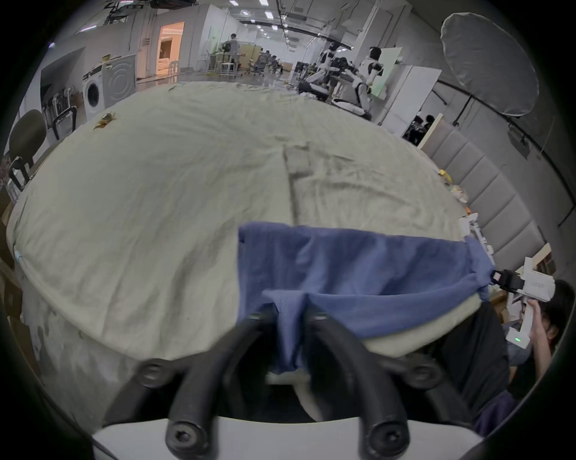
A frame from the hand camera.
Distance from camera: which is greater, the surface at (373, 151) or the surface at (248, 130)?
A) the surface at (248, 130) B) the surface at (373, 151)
B
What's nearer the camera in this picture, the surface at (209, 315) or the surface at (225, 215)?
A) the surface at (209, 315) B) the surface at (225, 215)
A
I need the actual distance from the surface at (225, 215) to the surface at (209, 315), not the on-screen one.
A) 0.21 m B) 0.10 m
B
